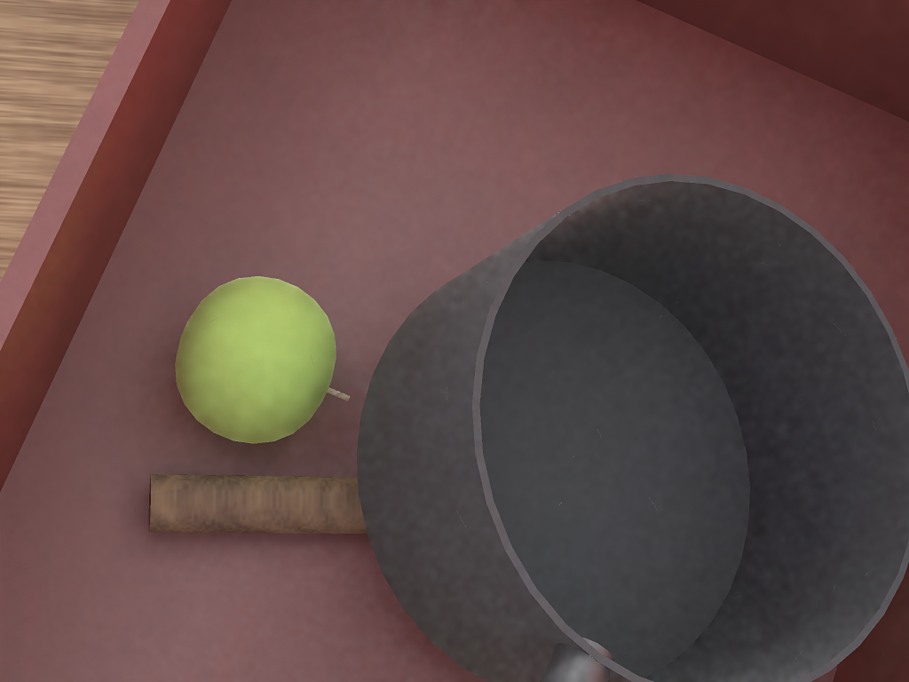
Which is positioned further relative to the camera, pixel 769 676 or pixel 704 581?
pixel 704 581

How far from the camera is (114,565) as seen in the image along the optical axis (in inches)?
28.83

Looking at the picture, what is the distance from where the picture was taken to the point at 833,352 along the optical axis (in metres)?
0.711

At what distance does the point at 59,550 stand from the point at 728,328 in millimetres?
307

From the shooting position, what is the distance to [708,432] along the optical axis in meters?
0.769

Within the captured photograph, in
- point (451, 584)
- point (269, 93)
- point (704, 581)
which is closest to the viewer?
point (451, 584)

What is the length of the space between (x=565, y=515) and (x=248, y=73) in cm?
26.1

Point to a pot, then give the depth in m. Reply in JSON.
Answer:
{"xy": [644, 448], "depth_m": 0.752}

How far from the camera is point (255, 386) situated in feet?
2.292

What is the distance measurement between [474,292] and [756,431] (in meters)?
0.193

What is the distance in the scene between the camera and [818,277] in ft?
2.274

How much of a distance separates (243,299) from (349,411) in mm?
91

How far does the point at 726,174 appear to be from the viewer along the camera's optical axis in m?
0.845

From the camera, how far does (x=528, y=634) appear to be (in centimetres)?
61.5

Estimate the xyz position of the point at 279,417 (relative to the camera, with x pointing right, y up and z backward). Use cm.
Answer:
(-7.3, -3.2, -70.9)

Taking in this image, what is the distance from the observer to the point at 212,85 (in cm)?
80.2

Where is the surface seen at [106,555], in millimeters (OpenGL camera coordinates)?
(-150, -92, -733)

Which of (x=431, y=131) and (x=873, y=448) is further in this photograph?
(x=431, y=131)
